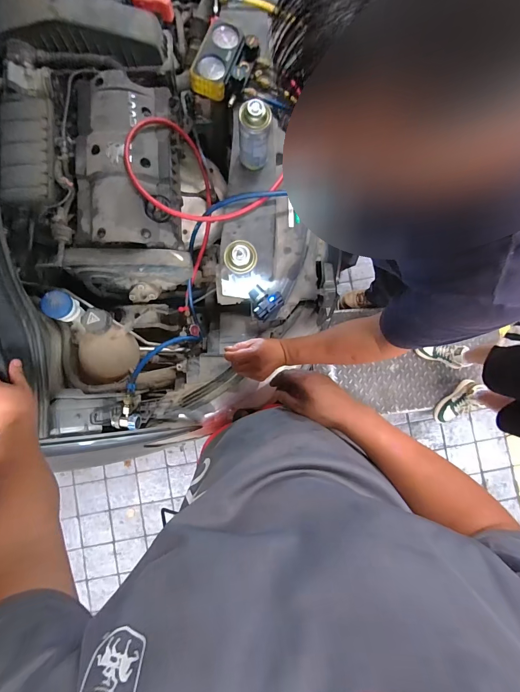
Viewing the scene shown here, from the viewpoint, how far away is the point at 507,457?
5.236ft

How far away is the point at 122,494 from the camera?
157.2cm

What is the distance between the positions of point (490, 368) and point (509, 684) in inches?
46.15

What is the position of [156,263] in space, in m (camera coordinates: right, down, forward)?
(-0.236, -0.188, 0.722)

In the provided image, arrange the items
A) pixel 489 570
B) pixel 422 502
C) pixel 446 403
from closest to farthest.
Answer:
pixel 489 570, pixel 422 502, pixel 446 403

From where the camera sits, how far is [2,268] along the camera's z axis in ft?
1.959

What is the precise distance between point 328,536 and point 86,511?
1696mm

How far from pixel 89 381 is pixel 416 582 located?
0.684 meters

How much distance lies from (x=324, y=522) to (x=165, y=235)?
656mm

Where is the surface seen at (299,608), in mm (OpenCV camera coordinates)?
(28, 184, 225)

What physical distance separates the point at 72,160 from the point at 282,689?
91.9cm

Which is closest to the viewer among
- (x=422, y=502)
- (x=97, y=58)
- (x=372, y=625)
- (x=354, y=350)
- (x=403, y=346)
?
(x=372, y=625)

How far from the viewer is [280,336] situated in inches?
29.83

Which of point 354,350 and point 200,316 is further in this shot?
point 200,316

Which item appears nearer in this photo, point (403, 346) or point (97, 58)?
point (403, 346)

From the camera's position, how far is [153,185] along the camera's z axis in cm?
71.8

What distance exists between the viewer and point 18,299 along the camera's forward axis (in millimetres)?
608

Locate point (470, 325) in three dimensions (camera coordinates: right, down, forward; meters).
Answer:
(0.282, -0.029, 0.430)

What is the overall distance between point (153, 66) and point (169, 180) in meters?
0.292

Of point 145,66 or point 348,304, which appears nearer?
point 145,66

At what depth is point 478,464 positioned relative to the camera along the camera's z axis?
5.282 feet

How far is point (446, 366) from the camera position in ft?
5.134

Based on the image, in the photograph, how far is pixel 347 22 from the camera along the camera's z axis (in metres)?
0.551
